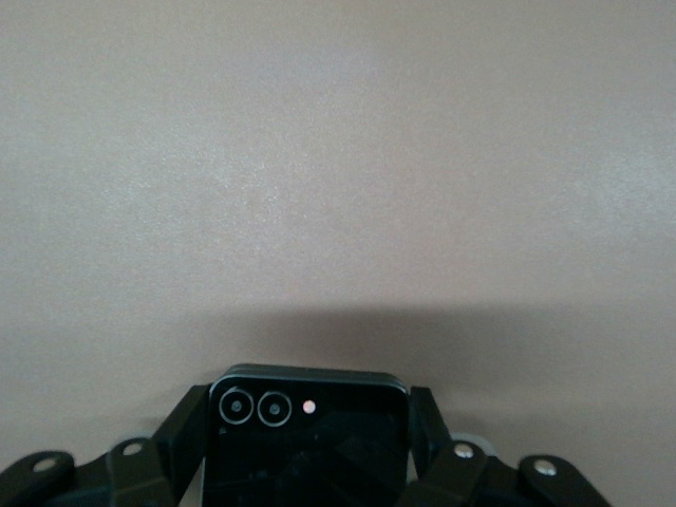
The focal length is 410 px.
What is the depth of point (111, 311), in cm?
15.3
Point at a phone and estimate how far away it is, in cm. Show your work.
Position in the image: (299, 437)
Opposite edges: (207, 435), (408, 435)
Size in pixels = 408 - 207 = 201 px
Physical size ≈ 6.9 cm
Depth = focal length * physical size / size in pixels = 410 * 6.9 / 201 = 14.1 cm
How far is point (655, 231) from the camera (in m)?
0.163
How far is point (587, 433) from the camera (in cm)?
15.9
